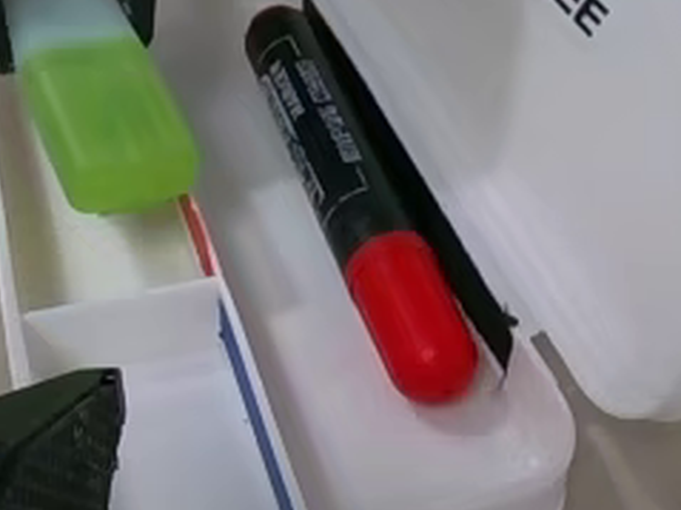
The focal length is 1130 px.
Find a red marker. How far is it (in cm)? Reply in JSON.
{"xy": [406, 300], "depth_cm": 19.4}
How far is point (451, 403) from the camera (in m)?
0.19
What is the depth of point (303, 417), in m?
0.19
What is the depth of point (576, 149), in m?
0.19
